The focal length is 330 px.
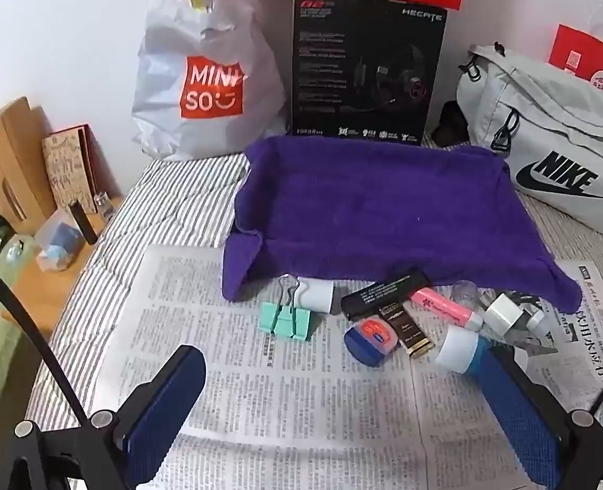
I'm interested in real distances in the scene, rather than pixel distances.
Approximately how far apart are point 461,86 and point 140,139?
1.719 ft

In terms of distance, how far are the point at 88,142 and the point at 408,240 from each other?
0.73 metres

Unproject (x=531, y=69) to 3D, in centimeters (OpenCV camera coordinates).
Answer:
(30.5, -24.9, 31.8)

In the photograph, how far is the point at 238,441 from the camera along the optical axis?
0.20 metres

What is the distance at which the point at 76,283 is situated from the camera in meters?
0.31

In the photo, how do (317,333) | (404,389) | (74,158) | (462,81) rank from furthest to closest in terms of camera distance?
(74,158) > (462,81) > (317,333) > (404,389)

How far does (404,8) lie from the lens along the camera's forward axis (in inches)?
13.22

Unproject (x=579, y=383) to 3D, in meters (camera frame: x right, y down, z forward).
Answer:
(0.255, 0.130, 0.201)

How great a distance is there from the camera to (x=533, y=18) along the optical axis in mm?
361

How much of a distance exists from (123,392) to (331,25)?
478mm

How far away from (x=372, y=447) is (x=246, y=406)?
98mm

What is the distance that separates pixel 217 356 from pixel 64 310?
19.8cm

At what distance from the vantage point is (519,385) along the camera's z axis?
0.243ft

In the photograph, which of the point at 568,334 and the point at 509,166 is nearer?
the point at 568,334

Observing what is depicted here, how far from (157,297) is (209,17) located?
29.3cm

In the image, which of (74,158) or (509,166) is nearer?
(509,166)

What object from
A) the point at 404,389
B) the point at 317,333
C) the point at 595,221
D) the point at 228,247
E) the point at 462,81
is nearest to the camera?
the point at 404,389

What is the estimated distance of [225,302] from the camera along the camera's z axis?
0.29 metres

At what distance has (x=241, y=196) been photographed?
34.5 cm

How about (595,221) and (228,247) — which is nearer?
(228,247)

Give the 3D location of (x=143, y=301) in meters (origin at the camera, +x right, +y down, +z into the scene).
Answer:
(-0.157, 0.054, 0.292)

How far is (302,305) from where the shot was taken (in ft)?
0.88

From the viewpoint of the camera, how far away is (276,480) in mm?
180
